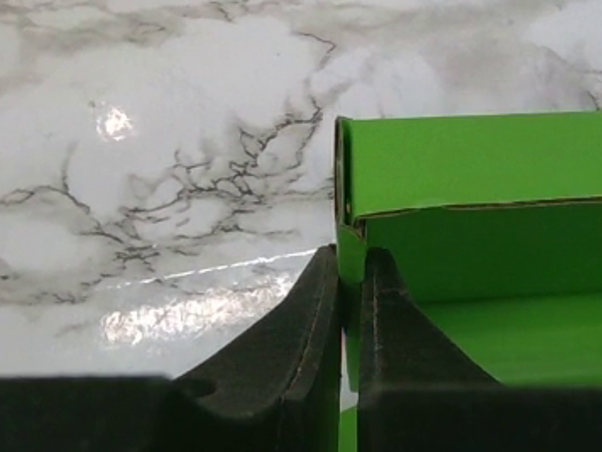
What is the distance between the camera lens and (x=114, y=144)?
0.251 m

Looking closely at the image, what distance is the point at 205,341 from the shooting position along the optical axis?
23.1 cm

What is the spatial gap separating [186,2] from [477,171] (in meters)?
0.186

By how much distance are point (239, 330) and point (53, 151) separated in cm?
9.6

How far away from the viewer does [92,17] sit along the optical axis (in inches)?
10.36

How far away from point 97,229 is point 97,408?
0.714ft

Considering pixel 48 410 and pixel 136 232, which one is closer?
pixel 48 410

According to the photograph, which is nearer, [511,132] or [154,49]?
[511,132]

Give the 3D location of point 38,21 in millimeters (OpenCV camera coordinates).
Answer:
(-101, -80, 266)

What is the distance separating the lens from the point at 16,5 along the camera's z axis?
0.269 m

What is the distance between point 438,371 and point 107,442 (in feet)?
0.177

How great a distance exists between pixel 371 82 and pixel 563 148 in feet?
0.464

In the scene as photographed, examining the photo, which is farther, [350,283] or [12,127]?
[12,127]

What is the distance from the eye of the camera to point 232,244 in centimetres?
23.7

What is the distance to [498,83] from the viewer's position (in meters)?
0.236

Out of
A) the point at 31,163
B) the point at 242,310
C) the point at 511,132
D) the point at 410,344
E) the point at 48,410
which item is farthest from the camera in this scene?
the point at 31,163

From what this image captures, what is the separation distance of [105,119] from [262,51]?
6.3cm

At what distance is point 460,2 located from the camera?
24.4 cm

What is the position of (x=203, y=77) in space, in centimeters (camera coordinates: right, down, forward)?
(-3.6, -5.6, 25.2)

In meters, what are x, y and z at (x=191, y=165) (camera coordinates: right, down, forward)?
(-0.039, -0.022, 0.245)

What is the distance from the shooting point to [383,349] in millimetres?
89

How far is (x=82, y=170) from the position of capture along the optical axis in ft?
0.820

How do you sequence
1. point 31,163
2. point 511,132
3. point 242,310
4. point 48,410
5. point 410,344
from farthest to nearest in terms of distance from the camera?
point 31,163, point 242,310, point 511,132, point 410,344, point 48,410
